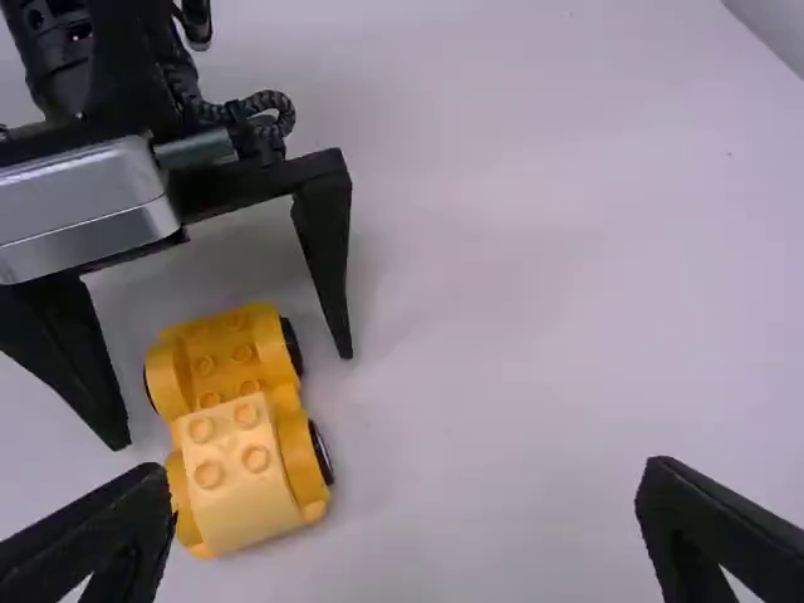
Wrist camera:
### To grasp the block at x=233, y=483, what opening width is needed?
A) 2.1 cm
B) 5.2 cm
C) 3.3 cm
B)

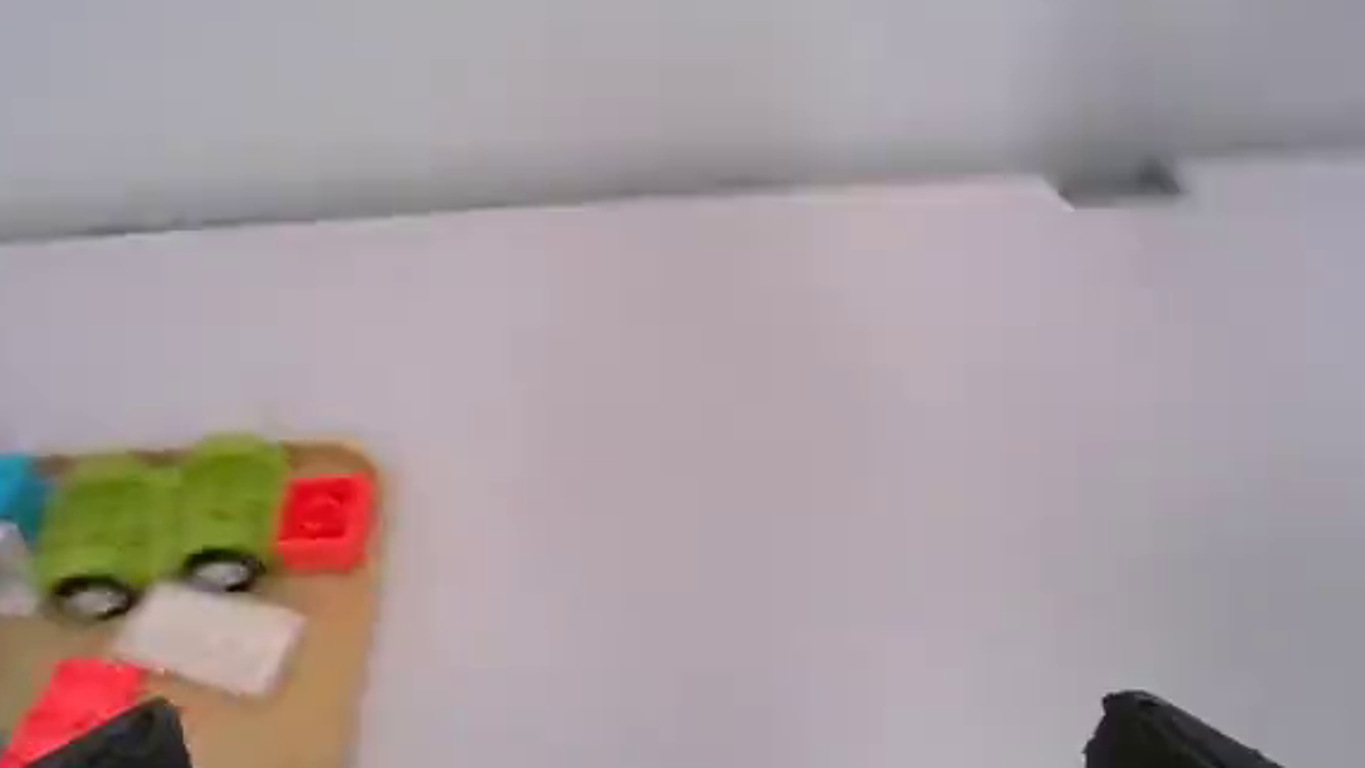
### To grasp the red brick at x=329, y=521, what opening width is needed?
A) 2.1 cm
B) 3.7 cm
B)

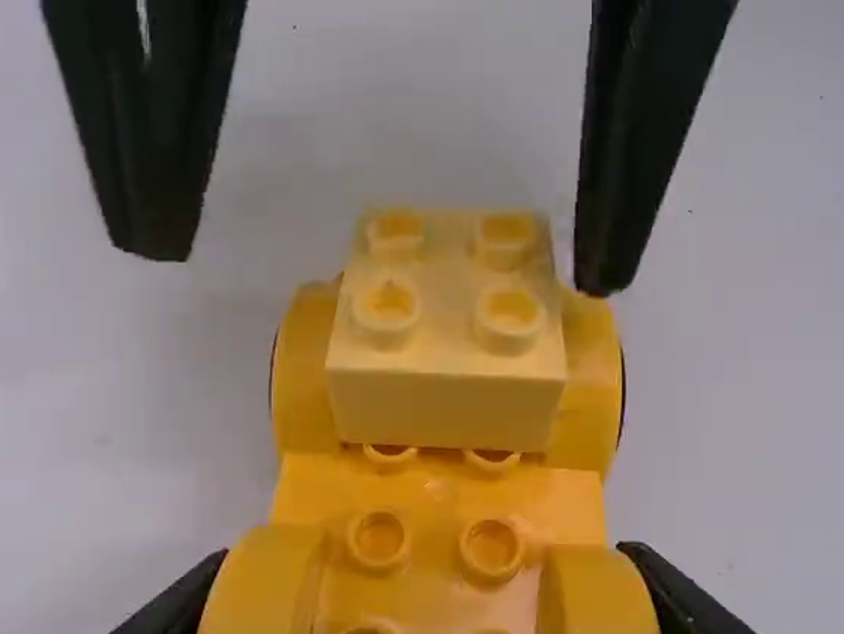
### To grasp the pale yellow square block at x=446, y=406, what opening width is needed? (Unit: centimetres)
3.2 cm

